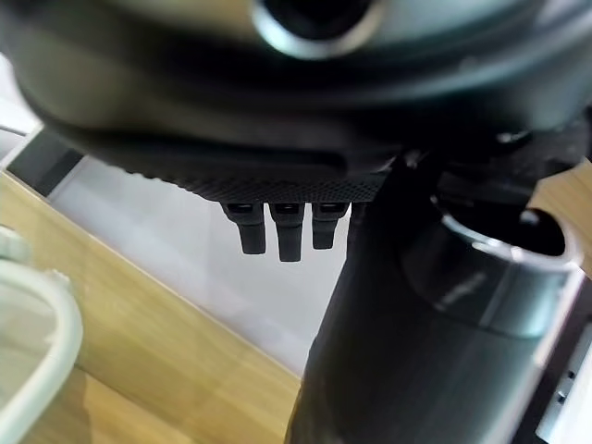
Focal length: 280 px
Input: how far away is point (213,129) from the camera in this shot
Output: Approximately 5.7 cm
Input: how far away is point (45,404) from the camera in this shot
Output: Approximately 11.4 cm
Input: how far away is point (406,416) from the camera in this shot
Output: Approximately 6.7 cm
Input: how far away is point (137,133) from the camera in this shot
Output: Approximately 5.8 cm
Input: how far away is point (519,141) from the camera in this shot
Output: Approximately 5.6 cm
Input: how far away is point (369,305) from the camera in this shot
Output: Approximately 6.8 cm
